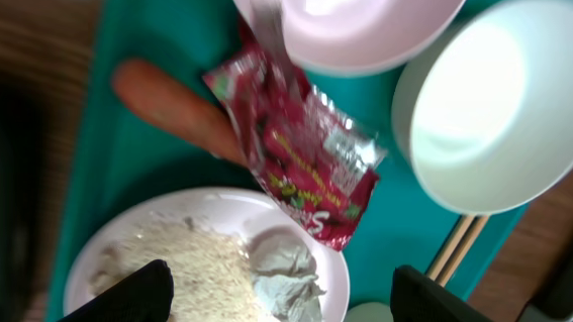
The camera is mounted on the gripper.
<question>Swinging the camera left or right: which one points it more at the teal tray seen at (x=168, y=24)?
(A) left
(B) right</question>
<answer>A</answer>
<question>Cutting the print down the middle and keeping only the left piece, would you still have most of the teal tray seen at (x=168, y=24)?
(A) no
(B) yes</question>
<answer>B</answer>
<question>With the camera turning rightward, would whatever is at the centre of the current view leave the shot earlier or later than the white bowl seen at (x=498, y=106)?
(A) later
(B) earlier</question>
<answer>B</answer>
